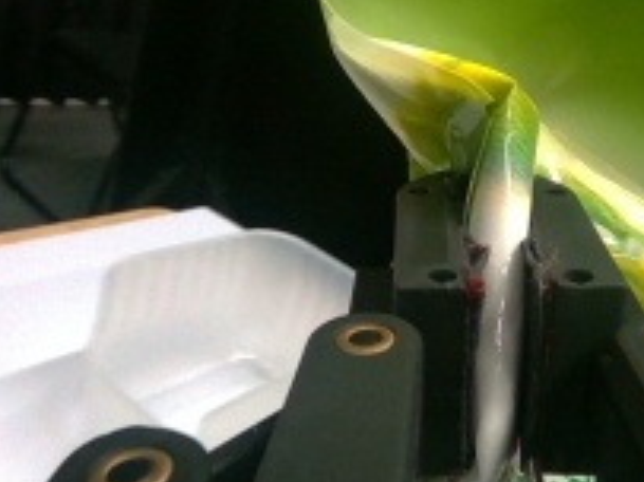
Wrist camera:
Please compute the straight-line distance between point [563, 77] and point [172, 45].
a. 150.6 cm
b. 318.6 cm
c. 71.2 cm
Answer: a
What depth does the camera see point [201, 328] at?
a. 91.4 cm
b. 19.4 cm
c. 42.1 cm
Answer: c
please estimate depth for point [563, 77]
a. 12.4 cm
b. 25.0 cm
c. 50.6 cm
d. 102.3 cm
Answer: a
Which one is less deep in the scene, point [172, 45] or point [594, 17]?
a. point [172, 45]
b. point [594, 17]
Answer: b
